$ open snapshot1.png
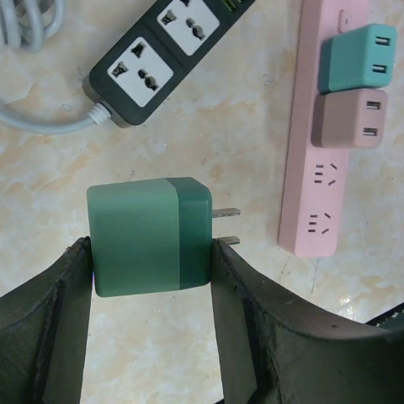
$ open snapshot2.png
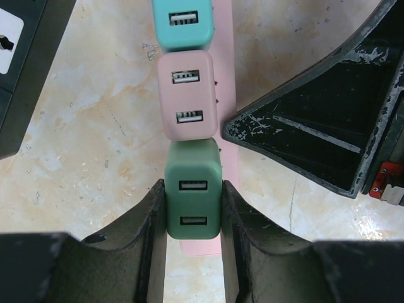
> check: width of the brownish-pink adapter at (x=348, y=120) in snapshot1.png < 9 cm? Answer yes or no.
yes
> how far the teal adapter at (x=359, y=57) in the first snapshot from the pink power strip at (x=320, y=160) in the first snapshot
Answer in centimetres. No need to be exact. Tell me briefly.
Approximately 8 cm.
